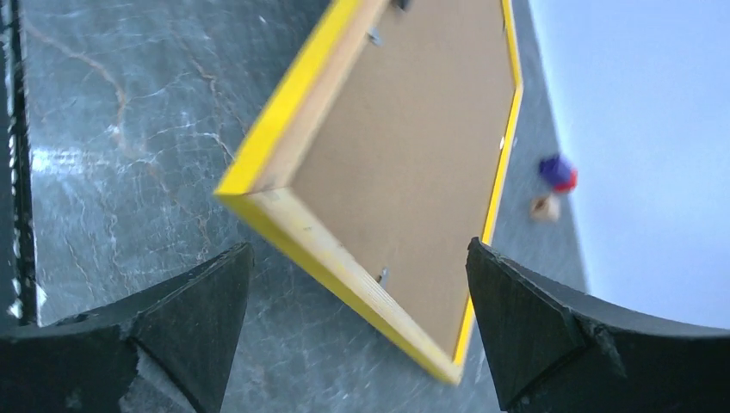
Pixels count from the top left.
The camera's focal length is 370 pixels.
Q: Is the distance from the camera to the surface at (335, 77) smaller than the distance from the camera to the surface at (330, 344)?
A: Yes
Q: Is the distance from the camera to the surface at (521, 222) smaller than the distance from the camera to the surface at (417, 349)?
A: No
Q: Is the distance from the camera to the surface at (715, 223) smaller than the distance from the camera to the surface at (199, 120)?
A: No
